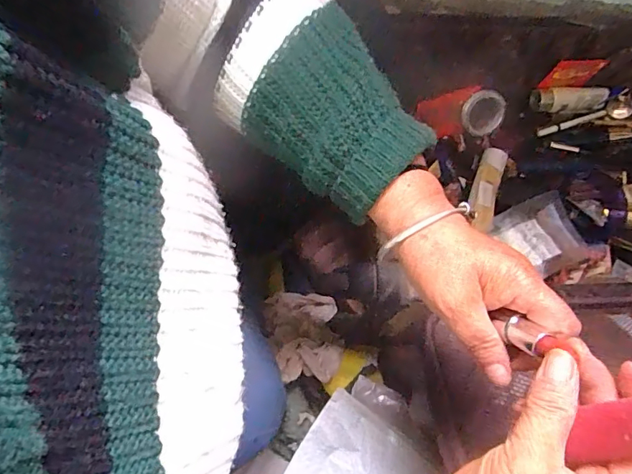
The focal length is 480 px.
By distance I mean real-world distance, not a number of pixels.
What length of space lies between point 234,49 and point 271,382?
1.225 ft

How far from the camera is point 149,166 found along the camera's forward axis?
0.762ft

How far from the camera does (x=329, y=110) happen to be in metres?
0.290

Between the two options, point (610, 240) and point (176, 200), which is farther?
point (610, 240)

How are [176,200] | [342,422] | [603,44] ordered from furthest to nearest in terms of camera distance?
[603,44], [342,422], [176,200]

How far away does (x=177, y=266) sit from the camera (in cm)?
24.5

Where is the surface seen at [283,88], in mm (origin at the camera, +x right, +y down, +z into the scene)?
(-19, -90, 295)

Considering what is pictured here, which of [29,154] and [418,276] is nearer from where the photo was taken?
[29,154]

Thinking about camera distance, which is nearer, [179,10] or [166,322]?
[166,322]

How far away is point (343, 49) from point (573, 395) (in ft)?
0.755

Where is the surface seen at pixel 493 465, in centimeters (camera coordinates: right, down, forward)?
(7.7, 10.0, 20.4)

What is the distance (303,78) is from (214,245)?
113mm

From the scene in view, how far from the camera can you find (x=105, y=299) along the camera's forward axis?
0.680 ft

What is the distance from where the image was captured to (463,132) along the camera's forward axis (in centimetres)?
76.1

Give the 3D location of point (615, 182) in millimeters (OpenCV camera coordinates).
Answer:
(428, -78, 655)

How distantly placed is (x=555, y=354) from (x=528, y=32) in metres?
0.563

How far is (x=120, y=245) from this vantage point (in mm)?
215

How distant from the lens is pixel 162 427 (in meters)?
0.225

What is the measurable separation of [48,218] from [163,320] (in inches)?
2.81

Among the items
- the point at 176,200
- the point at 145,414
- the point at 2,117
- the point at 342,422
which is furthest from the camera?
the point at 342,422

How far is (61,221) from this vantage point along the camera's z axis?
192 mm

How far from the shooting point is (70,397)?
18.7 cm

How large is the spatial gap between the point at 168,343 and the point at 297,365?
38.2cm
